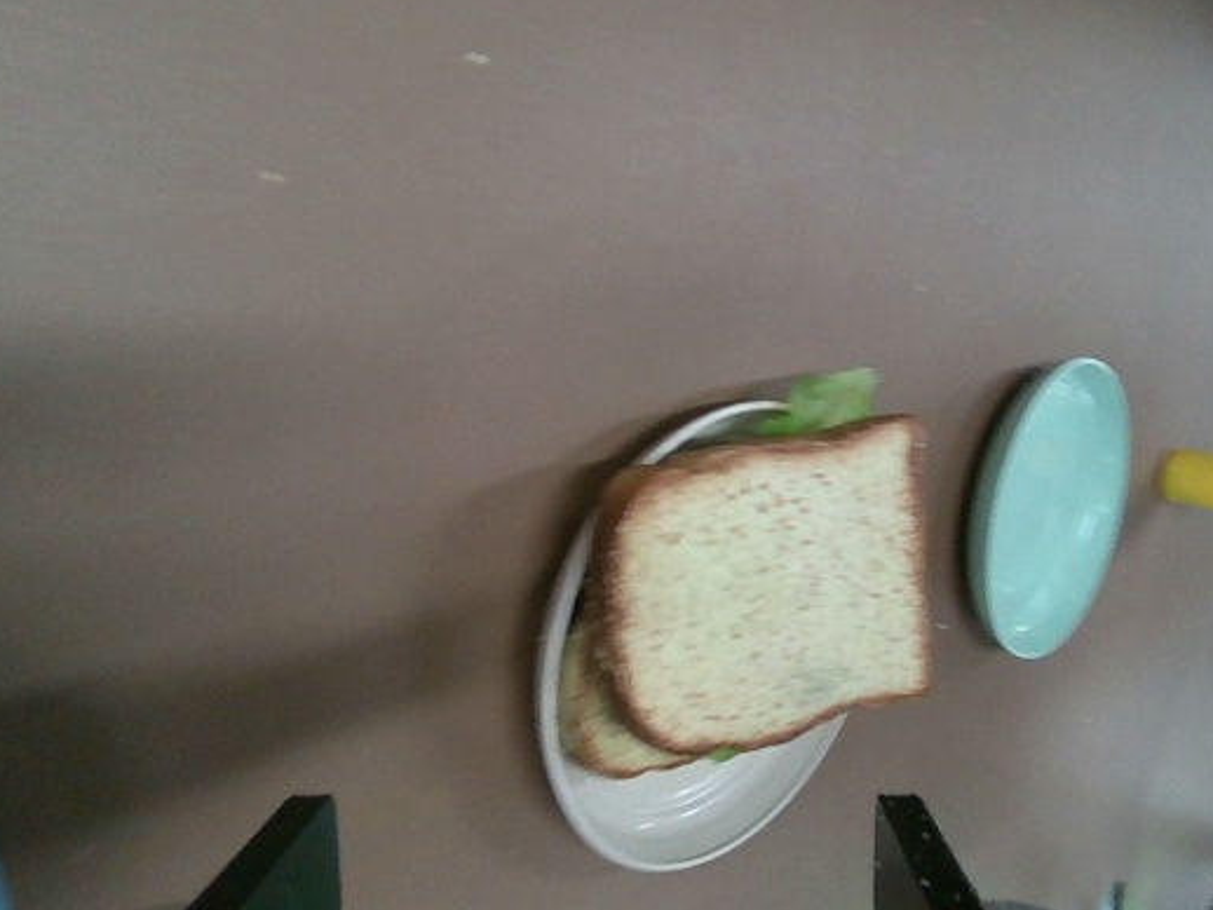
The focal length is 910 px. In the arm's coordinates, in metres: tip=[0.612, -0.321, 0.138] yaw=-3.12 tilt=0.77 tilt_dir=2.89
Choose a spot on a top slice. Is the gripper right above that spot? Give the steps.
Top slice: at (761, 566)
Going straight down, the gripper lands at: (290, 585)
Offset right in the picture ≈ 0.154 m
Offset up in the picture ≈ -0.024 m, after correcting for the viewing angle (in raw pixels, the point is above the landing spot)
Picture right, in the arm's axes = (cos(yaw), sin(yaw)) = (cos(-3.12), sin(-3.12)) = (-1.000, -0.022)
Picture up, in the arm's axes = (-sin(yaw), cos(yaw)) = (0.022, -1.000)
Move = offset right × picture right + offset up × picture up = 0.154 × (-1.000, -0.022) + (-0.024) × (0.022, -1.000) = (-0.155, 0.021) m
New position = tip + move = (0.612, -0.321) + (-0.155, 0.021) = (0.457, -0.300) m
Distance to move = √((-0.155)² + 0.021²) = 0.156 m
Lined up (within 0.02 m)? 0.156 ≥ 0.02, so no
